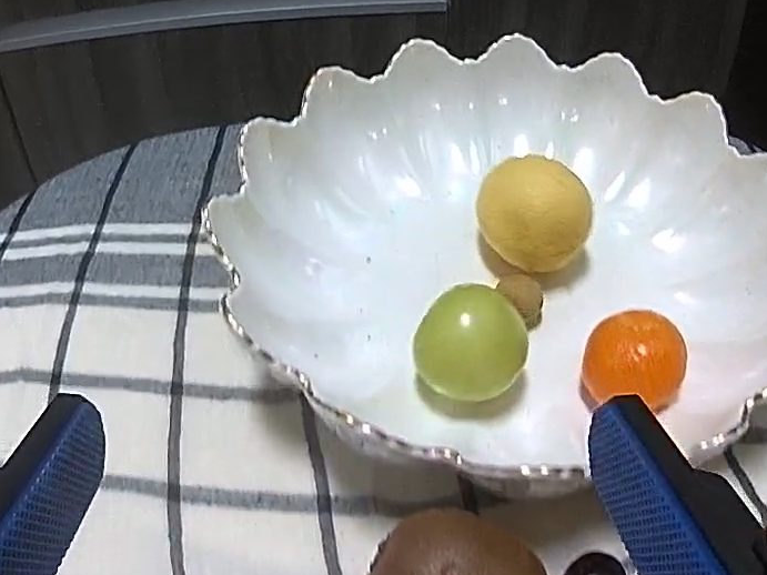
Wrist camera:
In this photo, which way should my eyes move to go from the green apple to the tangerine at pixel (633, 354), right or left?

Right.

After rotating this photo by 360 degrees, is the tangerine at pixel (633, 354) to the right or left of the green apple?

Right.

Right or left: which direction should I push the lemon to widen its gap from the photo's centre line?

Right.

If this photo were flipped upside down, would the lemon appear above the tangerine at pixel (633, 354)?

No.

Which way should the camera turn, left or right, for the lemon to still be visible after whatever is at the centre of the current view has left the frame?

Right.

